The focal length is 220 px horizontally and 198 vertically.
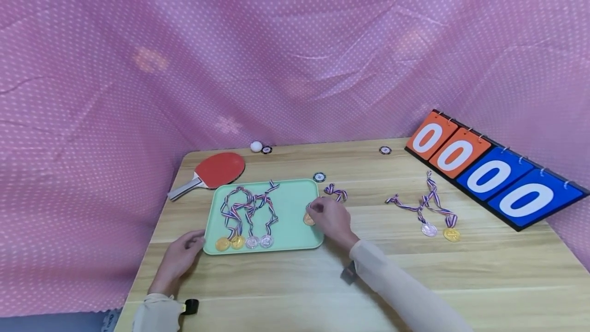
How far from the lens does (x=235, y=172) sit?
0.703 meters

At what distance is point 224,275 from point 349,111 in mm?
577

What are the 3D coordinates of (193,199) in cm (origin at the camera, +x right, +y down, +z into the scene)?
(-31.3, 10.8, 65.8)

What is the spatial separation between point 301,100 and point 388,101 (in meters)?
0.249

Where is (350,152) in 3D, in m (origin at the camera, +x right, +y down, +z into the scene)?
(0.173, -0.051, 0.743)

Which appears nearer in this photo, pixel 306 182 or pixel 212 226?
pixel 212 226

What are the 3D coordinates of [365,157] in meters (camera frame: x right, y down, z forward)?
(0.217, -0.032, 0.724)

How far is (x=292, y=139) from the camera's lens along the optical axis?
76.3 cm

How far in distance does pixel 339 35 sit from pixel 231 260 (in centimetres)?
62.0

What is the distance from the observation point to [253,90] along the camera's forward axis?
1.914ft

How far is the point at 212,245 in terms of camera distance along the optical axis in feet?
1.844

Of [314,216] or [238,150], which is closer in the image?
[314,216]

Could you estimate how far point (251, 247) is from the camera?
554mm

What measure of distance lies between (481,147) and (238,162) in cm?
67.5

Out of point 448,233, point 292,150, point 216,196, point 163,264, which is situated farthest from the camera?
point 292,150

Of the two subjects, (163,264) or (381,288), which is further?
(163,264)

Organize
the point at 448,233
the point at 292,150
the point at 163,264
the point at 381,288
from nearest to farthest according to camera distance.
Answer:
the point at 381,288, the point at 163,264, the point at 448,233, the point at 292,150

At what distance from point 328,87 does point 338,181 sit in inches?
11.50

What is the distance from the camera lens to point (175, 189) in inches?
26.74

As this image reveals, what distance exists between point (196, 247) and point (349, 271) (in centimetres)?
35.8

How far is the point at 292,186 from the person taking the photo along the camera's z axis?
656 millimetres

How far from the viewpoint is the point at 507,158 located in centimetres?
50.8

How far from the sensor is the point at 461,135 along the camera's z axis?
1.890ft
